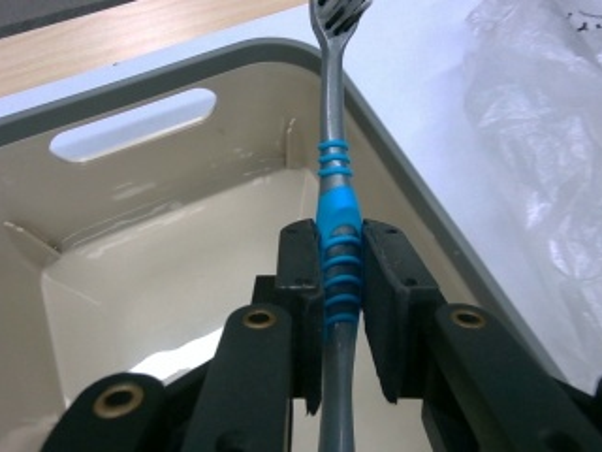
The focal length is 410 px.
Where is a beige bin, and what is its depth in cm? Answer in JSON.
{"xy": [87, 258], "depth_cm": 23.8}
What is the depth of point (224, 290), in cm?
23.0
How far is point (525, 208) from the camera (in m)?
0.256
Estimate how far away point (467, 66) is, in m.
0.310
